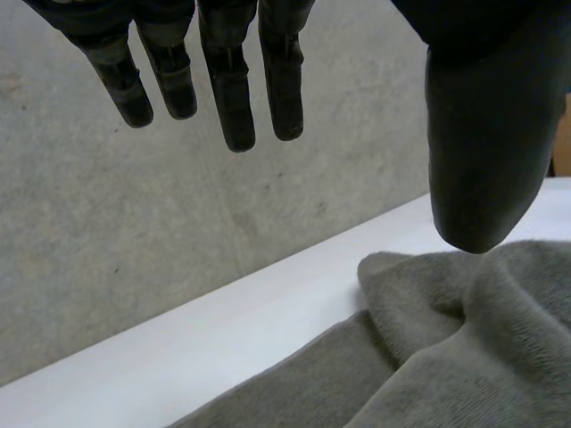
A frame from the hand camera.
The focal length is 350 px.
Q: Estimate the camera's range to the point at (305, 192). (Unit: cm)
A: 75.3
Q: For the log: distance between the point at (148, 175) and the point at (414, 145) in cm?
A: 66.5
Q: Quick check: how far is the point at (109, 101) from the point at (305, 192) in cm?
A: 40.2
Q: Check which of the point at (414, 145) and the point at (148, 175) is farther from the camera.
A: point at (414, 145)
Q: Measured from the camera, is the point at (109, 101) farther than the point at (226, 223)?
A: No.
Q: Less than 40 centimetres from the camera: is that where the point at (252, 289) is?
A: No.
